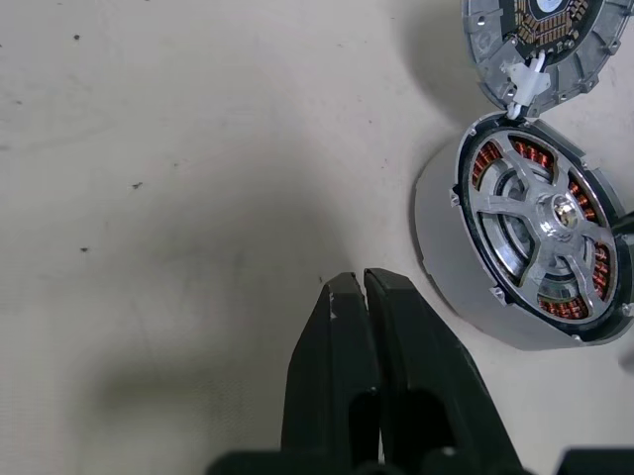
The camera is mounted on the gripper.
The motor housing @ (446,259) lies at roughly 0.130 m from the camera.
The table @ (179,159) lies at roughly 0.114 m from the camera.
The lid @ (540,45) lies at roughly 0.143 m from the camera.
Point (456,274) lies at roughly 0.130 m from the camera.
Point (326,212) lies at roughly 0.128 m from the camera.
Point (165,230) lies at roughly 0.107 m from the camera.
